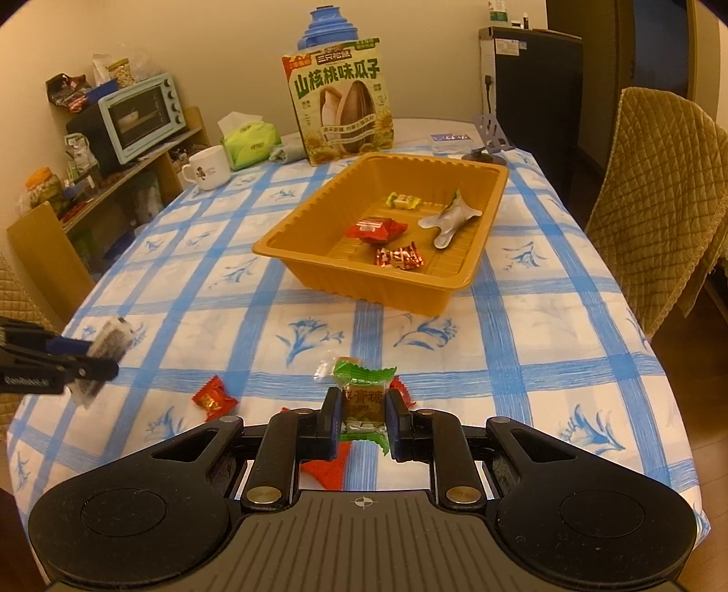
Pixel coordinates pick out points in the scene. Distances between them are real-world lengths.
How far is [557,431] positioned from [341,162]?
0.614 metres

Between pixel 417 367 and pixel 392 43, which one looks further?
pixel 392 43

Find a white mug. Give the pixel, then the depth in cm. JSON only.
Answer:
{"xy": [207, 169], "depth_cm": 63.2}

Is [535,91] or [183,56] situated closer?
[535,91]

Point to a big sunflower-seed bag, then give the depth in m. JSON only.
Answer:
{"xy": [341, 105], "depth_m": 0.577}

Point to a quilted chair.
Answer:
(660, 205)

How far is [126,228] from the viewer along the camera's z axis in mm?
1272

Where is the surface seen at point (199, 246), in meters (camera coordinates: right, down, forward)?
(-0.260, -0.109, 0.489)

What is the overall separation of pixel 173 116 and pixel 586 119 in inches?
118.35

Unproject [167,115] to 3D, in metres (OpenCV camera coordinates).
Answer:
(-0.859, -0.876, 1.121)

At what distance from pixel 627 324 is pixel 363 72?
0.612 m

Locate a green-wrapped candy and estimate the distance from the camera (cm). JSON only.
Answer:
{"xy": [362, 387], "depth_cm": 13.7}

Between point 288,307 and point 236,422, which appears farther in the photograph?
point 288,307

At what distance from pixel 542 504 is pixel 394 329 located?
0.864ft

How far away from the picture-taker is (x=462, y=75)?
102.9 cm

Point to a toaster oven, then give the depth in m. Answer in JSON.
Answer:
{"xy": [141, 114], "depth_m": 0.999}

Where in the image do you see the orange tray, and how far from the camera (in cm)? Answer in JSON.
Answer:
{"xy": [364, 296], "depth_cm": 33.5}

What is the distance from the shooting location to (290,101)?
1.188 metres

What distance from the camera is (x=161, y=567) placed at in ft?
0.110

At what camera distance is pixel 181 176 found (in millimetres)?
1187

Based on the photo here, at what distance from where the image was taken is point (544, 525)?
4.4 centimetres

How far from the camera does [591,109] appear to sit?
77.37 inches

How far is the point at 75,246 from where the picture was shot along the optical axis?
987mm
